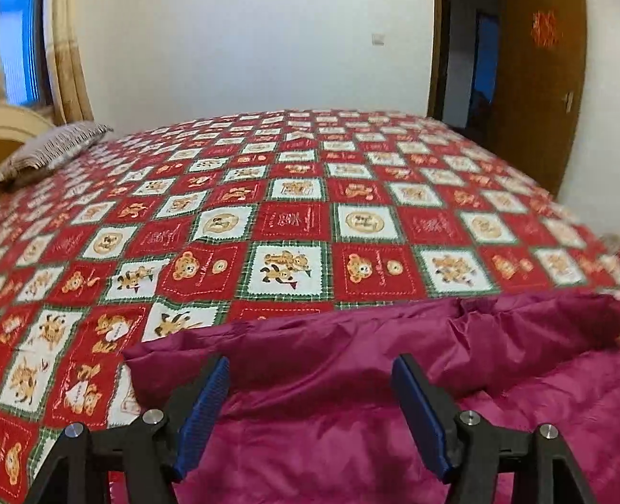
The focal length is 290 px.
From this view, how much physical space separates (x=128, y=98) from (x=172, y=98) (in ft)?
1.078

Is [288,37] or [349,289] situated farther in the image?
[288,37]

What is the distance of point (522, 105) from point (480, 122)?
57.82 inches

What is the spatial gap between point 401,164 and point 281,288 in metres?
0.408

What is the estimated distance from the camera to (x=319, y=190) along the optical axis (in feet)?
1.385

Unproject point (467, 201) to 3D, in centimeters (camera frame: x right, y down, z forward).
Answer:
(25.2, -8.6, 42.2)

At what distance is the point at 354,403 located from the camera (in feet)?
0.514

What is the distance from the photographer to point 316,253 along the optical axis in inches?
12.00

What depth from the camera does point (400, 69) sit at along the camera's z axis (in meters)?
1.660

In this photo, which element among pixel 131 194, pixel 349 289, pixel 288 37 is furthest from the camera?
pixel 288 37

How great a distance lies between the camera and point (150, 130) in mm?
1001

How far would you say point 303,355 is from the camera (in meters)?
0.161

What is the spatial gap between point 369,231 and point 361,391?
0.706 ft

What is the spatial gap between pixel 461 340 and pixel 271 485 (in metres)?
0.146

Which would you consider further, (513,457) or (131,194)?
(131,194)

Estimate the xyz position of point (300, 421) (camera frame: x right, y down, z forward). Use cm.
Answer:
(-0.6, 10.0, 15.4)

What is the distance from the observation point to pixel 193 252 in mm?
305

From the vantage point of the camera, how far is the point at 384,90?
1.746m

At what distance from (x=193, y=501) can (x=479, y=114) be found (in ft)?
13.049

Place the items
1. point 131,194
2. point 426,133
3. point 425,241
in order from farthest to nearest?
point 426,133 → point 131,194 → point 425,241

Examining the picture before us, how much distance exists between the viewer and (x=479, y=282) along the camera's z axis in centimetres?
27.1

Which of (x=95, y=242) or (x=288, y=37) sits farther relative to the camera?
(x=288, y=37)

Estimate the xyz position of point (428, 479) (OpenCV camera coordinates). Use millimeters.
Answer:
(65, 121, 114)
